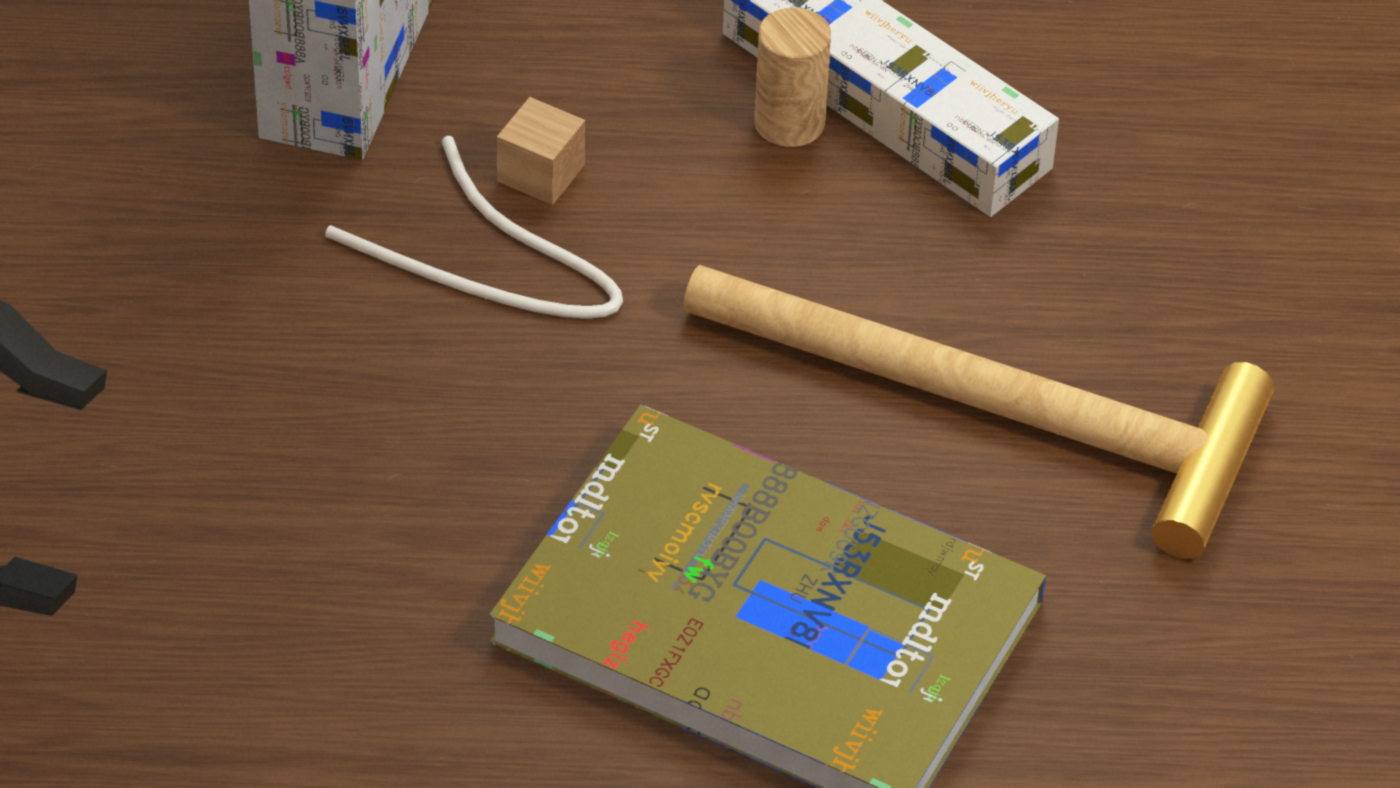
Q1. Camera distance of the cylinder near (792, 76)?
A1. Around 2.21 meters.

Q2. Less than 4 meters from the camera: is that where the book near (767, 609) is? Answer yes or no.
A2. Yes.

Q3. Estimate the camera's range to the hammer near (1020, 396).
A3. Around 2.11 meters.

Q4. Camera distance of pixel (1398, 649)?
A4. Around 2.05 meters.

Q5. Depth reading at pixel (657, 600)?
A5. Around 2.03 meters.

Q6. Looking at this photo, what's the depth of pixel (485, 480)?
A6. Around 2.10 meters.

